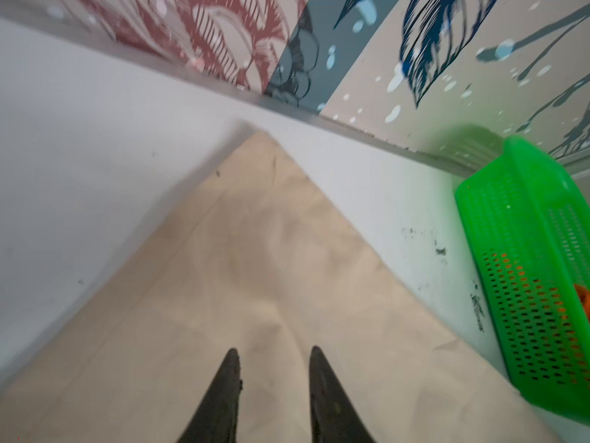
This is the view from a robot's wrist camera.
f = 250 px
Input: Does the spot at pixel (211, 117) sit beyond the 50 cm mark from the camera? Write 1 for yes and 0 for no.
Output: 0
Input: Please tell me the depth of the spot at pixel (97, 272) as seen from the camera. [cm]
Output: 15.1 cm.
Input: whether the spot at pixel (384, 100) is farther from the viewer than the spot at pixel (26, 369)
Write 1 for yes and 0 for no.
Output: 1
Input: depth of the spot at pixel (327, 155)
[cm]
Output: 31.0 cm.
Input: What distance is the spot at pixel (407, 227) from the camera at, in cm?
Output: 35.4 cm.
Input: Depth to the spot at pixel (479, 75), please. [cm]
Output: 35.6 cm.
